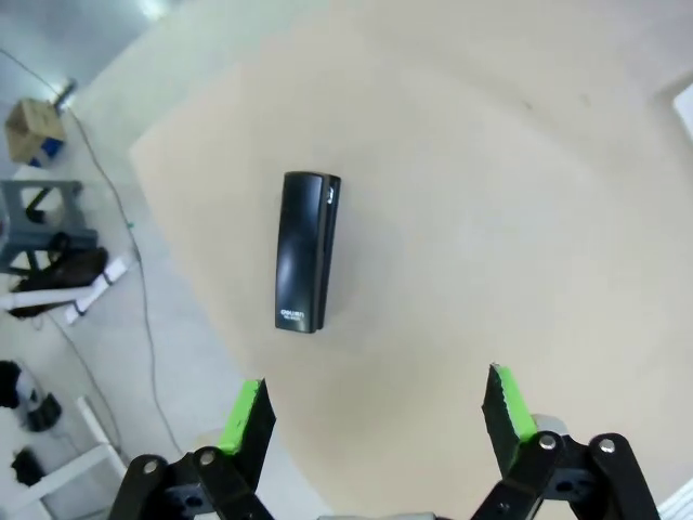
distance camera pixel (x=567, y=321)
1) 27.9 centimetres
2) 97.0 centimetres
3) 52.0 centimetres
1
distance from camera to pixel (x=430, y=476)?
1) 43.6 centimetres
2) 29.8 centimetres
2
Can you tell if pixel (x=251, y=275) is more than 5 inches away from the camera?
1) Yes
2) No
1
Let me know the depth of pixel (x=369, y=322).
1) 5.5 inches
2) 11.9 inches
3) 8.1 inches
2
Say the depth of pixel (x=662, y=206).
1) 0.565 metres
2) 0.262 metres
2
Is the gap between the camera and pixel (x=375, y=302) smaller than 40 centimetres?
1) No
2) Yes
2
